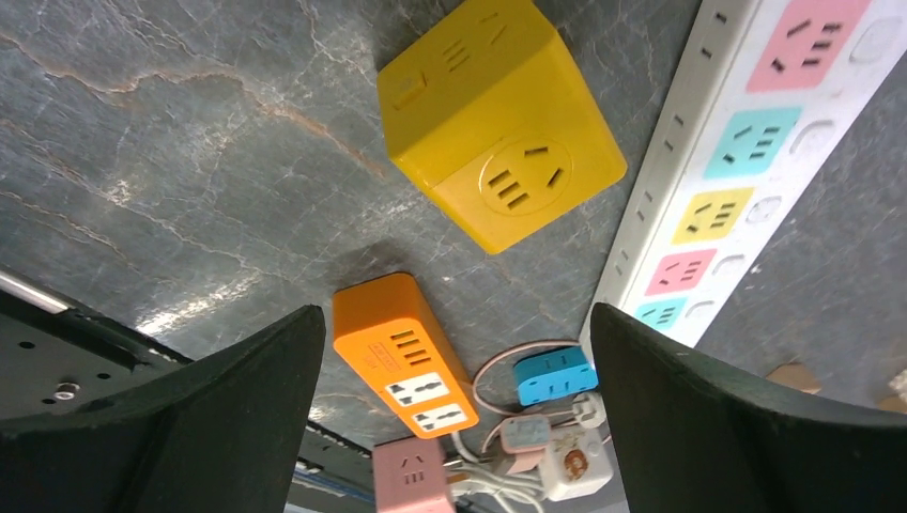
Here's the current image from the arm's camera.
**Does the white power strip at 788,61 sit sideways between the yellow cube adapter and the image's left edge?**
No

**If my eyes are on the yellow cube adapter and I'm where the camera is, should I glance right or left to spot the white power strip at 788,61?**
Right

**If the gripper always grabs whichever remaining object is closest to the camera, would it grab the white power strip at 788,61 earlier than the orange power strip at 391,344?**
Yes

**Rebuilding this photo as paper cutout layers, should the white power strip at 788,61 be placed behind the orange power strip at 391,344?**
No

